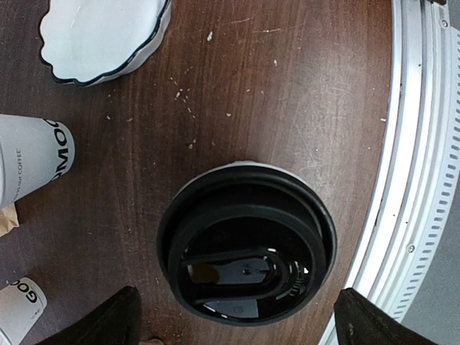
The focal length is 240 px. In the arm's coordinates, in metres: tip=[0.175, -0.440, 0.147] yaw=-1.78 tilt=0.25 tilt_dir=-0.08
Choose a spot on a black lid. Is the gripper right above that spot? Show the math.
Black lid: pixel (246, 237)
Where the gripper would land: (239, 292)
Error right in the picture ≈ 0.002 m
Error up in the picture ≈ 0.029 m
Picture right, in the arm's axes = (cos(yaw), sin(yaw)) = (cos(-1.78), sin(-1.78)) = (-0.208, -0.978)
Picture up, in the arm's axes = (-sin(yaw), cos(yaw)) = (0.978, -0.208)
Move = error right × picture right + error up × picture up = 0.002 × (-0.208, -0.978) + 0.029 × (0.978, -0.208) = (0.028, -0.008) m
Target = tip + move = (0.175, -0.440) + (0.028, -0.008) = (0.203, -0.448) m
Distance to move = √(0.028² + (-0.008)²) = 0.029 m
Lined up (within 0.02 m)? 0.029 ≥ 0.02, so no
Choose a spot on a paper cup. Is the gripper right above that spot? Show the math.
Paper cup: pixel (37, 146)
Where the gripper would land: (239, 292)
Error right in the picture ≈ -0.173 m
Error up in the picture ≈ 0.067 m
Picture right, in the arm's axes = (cos(yaw), sin(yaw)) = (cos(-1.78), sin(-1.78)) = (-0.208, -0.978)
Picture up, in the arm's axes = (-sin(yaw), cos(yaw)) = (0.978, -0.208)
Move = error right × picture right + error up × picture up = -0.173 × (-0.208, -0.978) + 0.067 × (0.978, -0.208) = (0.102, 0.155) m
Target = tip + move = (0.175, -0.440) + (0.102, 0.155) = (0.277, -0.285) m
Distance to move = √(0.102² + 0.155²) = 0.186 m
Lined up (within 0.02 m)? 0.186 ≥ 0.02, so no
